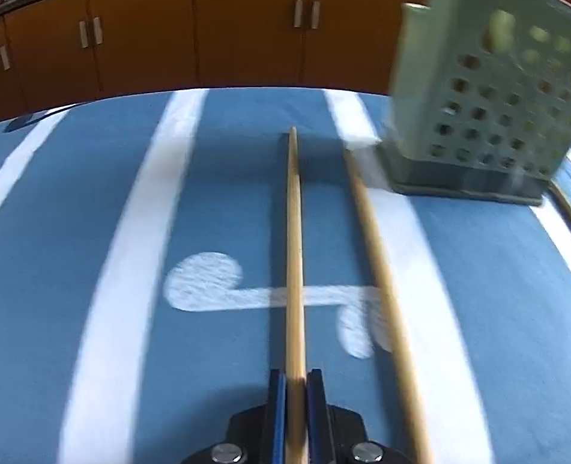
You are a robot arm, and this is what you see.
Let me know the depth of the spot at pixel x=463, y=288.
16.3 cm
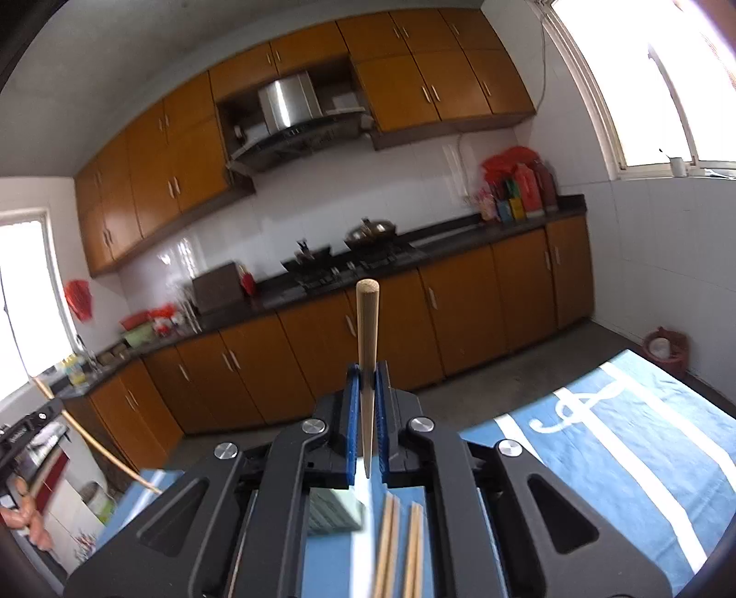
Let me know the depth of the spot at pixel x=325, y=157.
177.7 cm
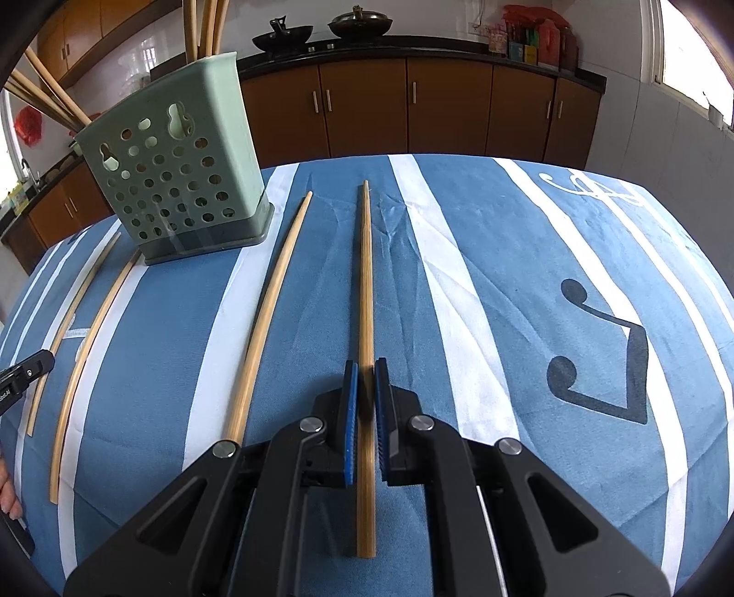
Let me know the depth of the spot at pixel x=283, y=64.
86.3 cm
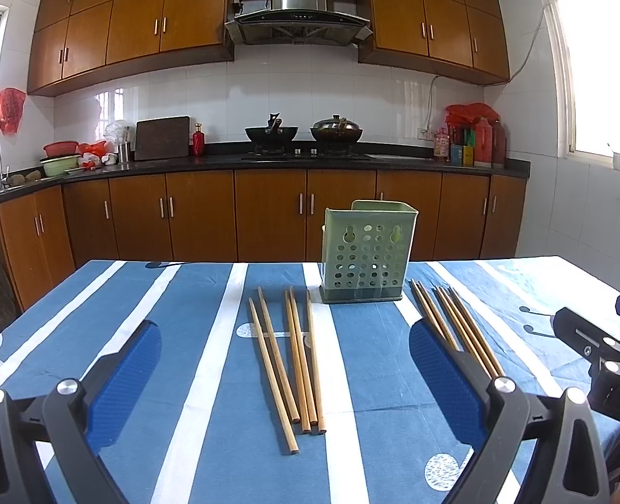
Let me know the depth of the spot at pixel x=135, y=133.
177.1 cm
